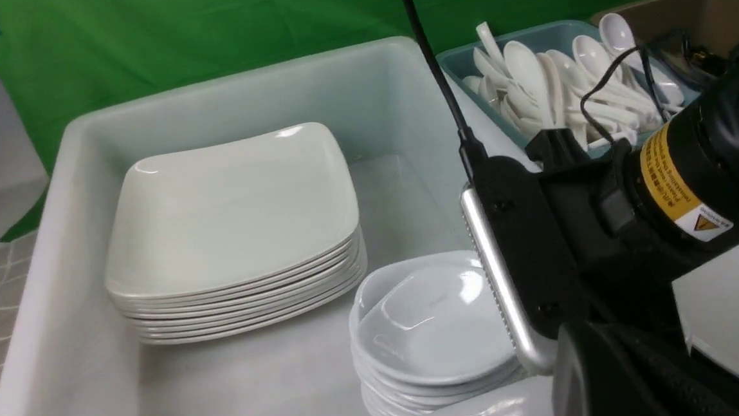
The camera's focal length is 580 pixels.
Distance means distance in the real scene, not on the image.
Now find how far the spot at <445, 280> is from the spot at <357, 160>. 33.5 centimetres
which is nearer, the spot at <357, 160> or the spot at <110, 43> the spot at <110, 43>
Who is nearer to the camera, the spot at <184, 123> or the spot at <641, 169>? the spot at <641, 169>
Now determine: the spot at <163, 217> or the spot at <445, 280>, which is farther from the camera? the spot at <163, 217>
